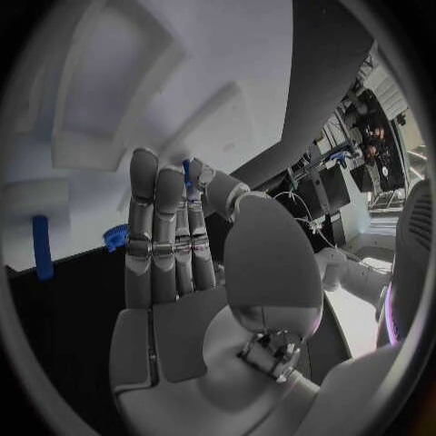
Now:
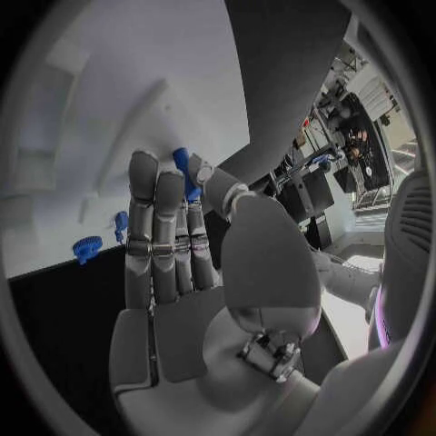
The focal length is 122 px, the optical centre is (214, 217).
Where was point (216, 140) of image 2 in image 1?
[255, 138]
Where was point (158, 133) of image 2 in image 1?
[215, 129]
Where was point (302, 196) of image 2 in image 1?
[319, 193]
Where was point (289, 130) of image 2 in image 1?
[313, 129]
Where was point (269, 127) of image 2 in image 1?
[297, 128]
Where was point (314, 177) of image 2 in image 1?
[331, 174]
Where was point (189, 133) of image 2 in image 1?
[237, 131]
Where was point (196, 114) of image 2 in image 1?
[247, 116]
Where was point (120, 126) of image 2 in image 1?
[184, 118]
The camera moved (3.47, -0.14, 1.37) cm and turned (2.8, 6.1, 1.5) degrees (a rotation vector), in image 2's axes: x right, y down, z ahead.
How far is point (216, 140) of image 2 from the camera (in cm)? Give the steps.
In image 1: (255, 138)
Lens distortion: too large to triangulate
Estimated depth ≈ 14.1 cm
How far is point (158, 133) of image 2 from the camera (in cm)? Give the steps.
In image 1: (215, 129)
Lens distortion: too large to triangulate
Estimated depth ≈ 8.4 cm
